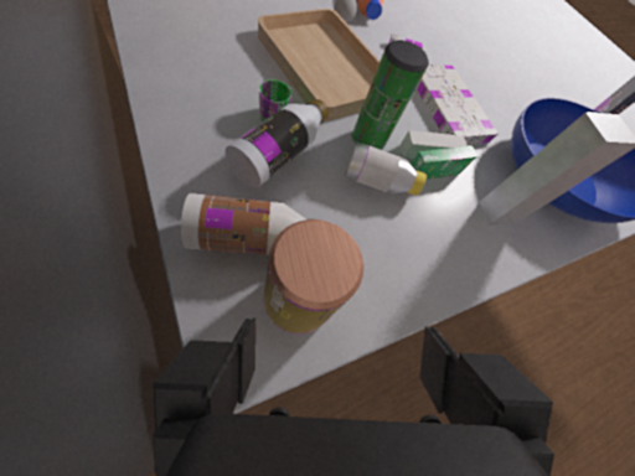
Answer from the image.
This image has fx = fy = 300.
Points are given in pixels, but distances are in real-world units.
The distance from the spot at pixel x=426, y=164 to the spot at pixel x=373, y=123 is 87 mm.
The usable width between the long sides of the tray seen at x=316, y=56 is 144 mm.
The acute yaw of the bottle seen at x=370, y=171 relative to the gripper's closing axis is 14 deg.
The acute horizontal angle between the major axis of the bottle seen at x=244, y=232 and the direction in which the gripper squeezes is 3 deg.
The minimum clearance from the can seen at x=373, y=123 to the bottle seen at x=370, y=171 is 22 mm.
